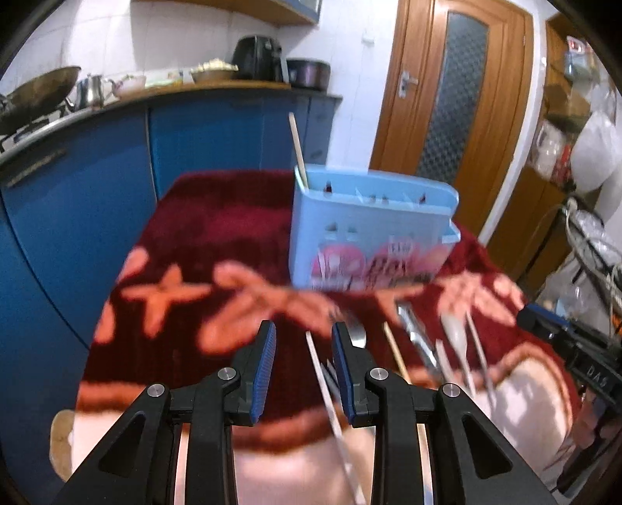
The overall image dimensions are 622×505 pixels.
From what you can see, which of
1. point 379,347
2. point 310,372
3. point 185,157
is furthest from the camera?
point 185,157

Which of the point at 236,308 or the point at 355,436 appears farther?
the point at 236,308

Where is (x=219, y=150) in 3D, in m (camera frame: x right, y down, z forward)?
(-0.268, -0.360, 0.649)

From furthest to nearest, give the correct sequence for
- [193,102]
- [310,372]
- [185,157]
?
[185,157], [193,102], [310,372]

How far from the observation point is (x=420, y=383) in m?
0.17

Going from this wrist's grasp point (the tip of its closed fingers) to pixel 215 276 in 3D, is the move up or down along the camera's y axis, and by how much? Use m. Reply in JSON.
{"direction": "up", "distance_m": 0.023}

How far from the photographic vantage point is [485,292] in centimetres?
26.4

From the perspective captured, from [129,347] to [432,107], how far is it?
1.59 meters

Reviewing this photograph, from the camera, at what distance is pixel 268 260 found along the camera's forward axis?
0.28m

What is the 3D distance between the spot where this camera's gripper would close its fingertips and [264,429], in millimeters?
82

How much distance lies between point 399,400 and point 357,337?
0.13 meters

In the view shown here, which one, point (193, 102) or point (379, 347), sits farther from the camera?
point (193, 102)

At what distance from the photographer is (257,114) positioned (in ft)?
2.36

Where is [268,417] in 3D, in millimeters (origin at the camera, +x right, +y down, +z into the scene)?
(-26, 106, 143)

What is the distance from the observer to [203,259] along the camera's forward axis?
267mm

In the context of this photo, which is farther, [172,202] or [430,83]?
[430,83]

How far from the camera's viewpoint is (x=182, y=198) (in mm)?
359

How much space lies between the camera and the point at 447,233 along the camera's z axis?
251 mm

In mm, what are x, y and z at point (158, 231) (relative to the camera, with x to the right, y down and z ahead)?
(-202, -47, 282)

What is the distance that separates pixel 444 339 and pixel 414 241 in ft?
0.34

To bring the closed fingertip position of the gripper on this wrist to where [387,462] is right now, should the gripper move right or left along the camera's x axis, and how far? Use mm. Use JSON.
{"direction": "right", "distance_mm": 20}

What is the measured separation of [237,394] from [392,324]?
7.17 inches

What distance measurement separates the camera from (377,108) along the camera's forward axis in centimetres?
118.2

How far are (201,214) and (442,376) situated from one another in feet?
1.18

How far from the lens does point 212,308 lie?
206 mm

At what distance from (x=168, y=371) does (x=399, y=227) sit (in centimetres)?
22.9

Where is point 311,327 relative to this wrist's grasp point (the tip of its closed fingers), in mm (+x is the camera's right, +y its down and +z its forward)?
(5, 19, 75)
